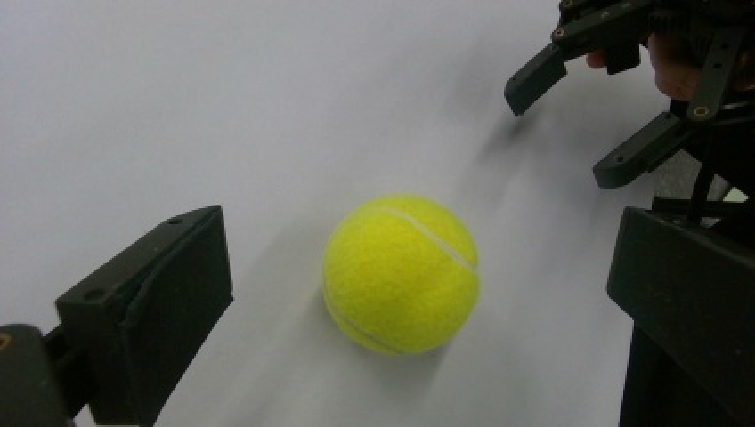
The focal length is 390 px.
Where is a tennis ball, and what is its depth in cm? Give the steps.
Pixel: (399, 260)
Edges: (400, 196), (400, 353)
Apparent size = 353 - 196 = 157 px
Actual size ≈ 6.0 cm
Depth = focal length * actual size / apparent size = 390 * 6.0 / 157 = 14.9 cm
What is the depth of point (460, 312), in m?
0.145
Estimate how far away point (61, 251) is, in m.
0.166
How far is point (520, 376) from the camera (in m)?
0.196
